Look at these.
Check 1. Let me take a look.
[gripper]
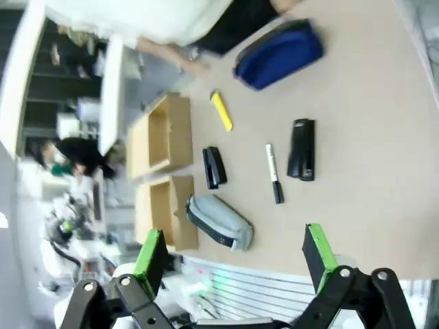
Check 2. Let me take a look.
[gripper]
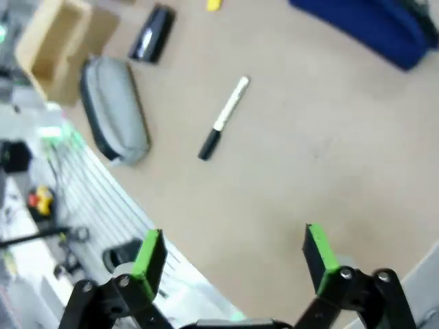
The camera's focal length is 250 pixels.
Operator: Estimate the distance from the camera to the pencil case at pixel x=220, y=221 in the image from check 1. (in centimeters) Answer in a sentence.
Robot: The z-distance from the camera to the pencil case at pixel x=220, y=221 in the image from check 1 is 60.6 cm.
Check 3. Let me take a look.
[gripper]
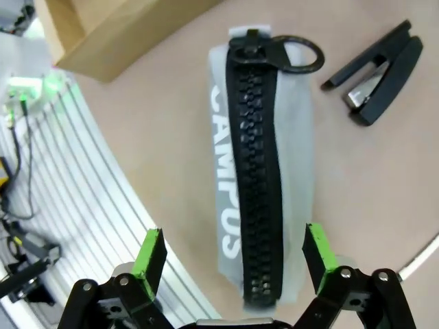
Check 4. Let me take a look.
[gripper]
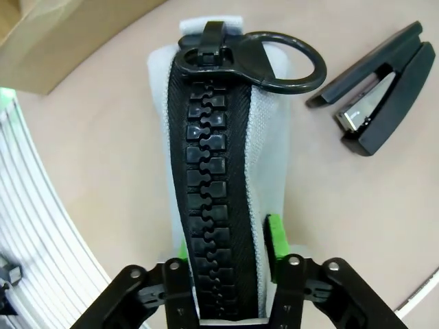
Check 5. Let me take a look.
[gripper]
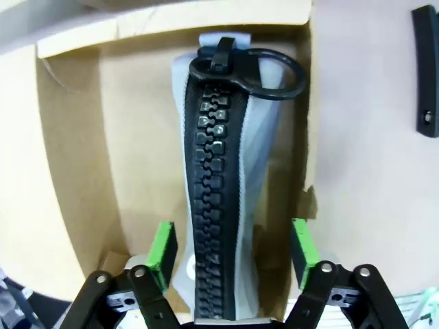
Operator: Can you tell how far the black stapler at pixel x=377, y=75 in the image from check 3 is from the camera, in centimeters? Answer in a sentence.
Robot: The estimated depth of the black stapler at pixel x=377, y=75 in the image from check 3 from the camera is 18.0 cm.
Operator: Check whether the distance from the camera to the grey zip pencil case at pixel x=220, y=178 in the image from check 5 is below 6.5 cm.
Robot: no
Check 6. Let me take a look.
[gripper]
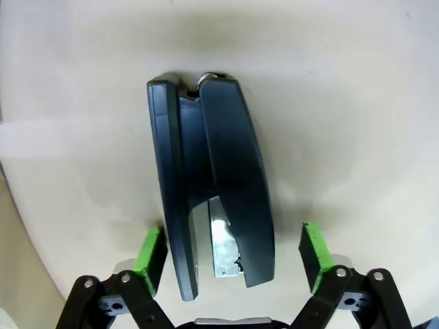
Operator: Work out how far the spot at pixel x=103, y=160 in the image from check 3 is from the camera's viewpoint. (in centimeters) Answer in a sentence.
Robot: The range from the camera to the spot at pixel x=103, y=160 in the image from check 3 is 41.9 cm.
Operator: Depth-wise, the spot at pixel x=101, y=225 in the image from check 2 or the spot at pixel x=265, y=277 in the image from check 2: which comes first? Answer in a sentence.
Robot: Measured from the camera, the closer of the spot at pixel x=101, y=225 in the image from check 2 and the spot at pixel x=265, y=277 in the image from check 2 is the spot at pixel x=265, y=277 in the image from check 2.
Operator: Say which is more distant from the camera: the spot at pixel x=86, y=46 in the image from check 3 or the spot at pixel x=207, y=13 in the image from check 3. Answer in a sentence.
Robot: Comparing the spot at pixel x=207, y=13 in the image from check 3 and the spot at pixel x=86, y=46 in the image from check 3, the more distant object is the spot at pixel x=207, y=13 in the image from check 3.
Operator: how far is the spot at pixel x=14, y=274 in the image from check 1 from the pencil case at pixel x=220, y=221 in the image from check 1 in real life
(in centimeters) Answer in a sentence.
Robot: distance from the pencil case at pixel x=220, y=221 in the image from check 1 to the spot at pixel x=14, y=274 in the image from check 1 is roughly 528.2 cm
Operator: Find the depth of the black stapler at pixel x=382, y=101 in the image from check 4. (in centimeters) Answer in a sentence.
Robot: The black stapler at pixel x=382, y=101 in the image from check 4 sits 13.9 cm from the camera.
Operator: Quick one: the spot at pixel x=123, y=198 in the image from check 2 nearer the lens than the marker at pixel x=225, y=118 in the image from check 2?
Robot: no
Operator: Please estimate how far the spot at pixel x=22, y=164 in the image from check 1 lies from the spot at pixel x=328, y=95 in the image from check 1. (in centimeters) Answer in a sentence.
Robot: The spot at pixel x=22, y=164 in the image from check 1 and the spot at pixel x=328, y=95 in the image from check 1 sit about 612.6 cm from each other.
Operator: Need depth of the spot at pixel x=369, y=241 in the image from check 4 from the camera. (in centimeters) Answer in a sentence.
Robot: The spot at pixel x=369, y=241 in the image from check 4 lies at roughly 17.2 cm from the camera.
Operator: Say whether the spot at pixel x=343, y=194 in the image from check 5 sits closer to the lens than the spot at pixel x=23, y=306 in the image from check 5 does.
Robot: yes
